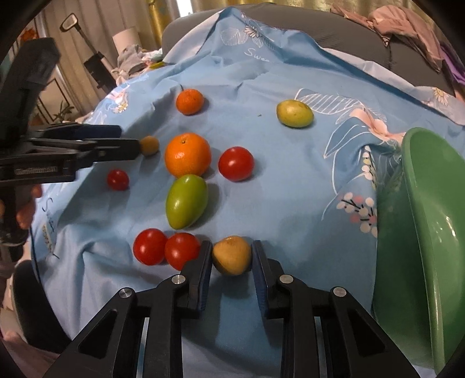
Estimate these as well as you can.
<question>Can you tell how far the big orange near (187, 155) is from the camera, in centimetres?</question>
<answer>Approximately 15.0 centimetres.</answer>
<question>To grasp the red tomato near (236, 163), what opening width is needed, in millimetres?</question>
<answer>The red tomato near (236, 163): about 32 millimetres.</answer>
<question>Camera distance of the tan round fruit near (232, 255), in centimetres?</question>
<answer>That's 10.7 centimetres.</answer>
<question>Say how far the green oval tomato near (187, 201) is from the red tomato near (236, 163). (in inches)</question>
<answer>roughly 2.1 inches</answer>
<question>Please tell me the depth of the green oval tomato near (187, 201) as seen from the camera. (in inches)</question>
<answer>That's 5.1 inches.</answer>
